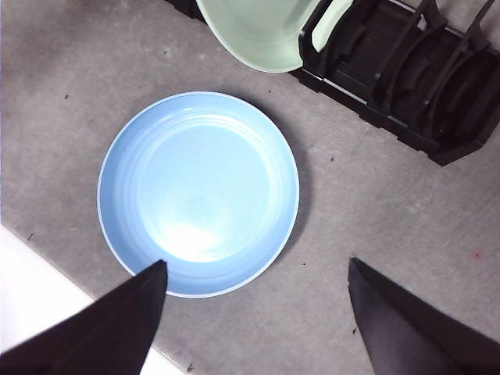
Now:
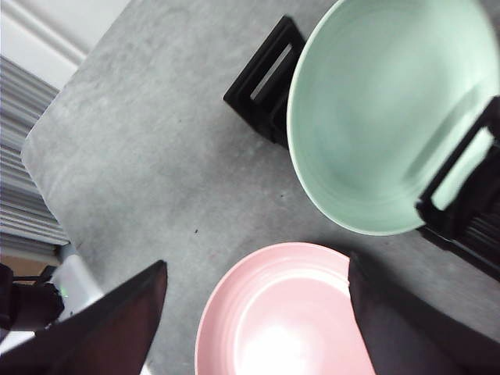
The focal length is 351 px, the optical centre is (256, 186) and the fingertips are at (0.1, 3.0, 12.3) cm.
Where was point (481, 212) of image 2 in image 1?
[346, 56]
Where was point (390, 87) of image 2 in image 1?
out of view
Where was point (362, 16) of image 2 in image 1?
out of view
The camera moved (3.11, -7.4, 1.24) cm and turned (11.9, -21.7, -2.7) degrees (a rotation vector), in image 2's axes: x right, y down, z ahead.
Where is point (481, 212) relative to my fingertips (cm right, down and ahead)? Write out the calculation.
In image 1: (346, 56)
Lens distortion: small
Corrected for the turn = (346, 56) rotated by (-11.9, 21.7, 2.7) degrees = (507, 126)
Shift in y = 126 - 212 = -86 px
Pixels from centre = 126 - 186 = -60 px
Depth = (focal length × move down - pixels from centre × move ahead) / shift = (351 × (-7.4) - (-60) × 1.24) / (-86) = (-2597.4 - (-74.4)) / (-86) = -2523 / (-86) = 29.3 cm
Right of the camera ≈ 18.6 cm
Down from the camera ≈ 2.1 cm
Offset = (right, down, depth) - fingertips = (18.6, 2.1, 29.3) - (0.1, 3.0, 12.3) = (18.5, -0.9, 17.0) cm
Between the fingers? no
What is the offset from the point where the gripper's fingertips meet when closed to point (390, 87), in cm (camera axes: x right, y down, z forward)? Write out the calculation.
In image 1: out of view, so can't triangulate
Depth ≈ 29.3 cm
Right of the camera = (x - centre x) × depth / focal length = (390 - 256) × 29.3 / 351 = 11.2 cm
Down from the camera = (y - centre y) × depth / focal length = (87 - 186) × 29.3 / 351 = -8.3 cm
Offset = (right, down, depth) - fingertips = (11.2, -8.3, 29.3) - (0.1, 3.0, 12.3) = (11.1, -11.3, 17.0) cm
Between the fingers? no
